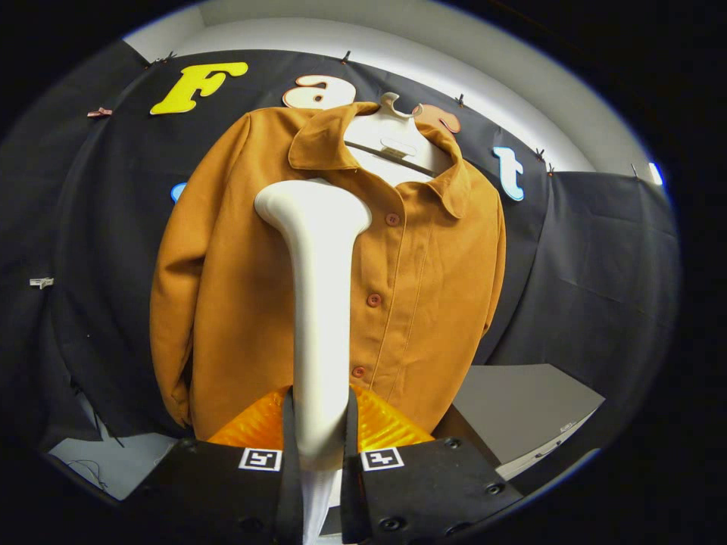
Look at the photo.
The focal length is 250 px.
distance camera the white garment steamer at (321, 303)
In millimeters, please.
119 mm
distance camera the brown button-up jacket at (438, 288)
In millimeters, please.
288 mm
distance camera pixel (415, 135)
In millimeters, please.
293 mm
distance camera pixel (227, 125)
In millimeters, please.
495 mm
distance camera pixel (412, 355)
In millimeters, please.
283 mm
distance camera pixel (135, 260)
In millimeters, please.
455 mm
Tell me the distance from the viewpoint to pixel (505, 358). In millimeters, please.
914 mm
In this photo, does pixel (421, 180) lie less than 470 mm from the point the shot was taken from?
yes
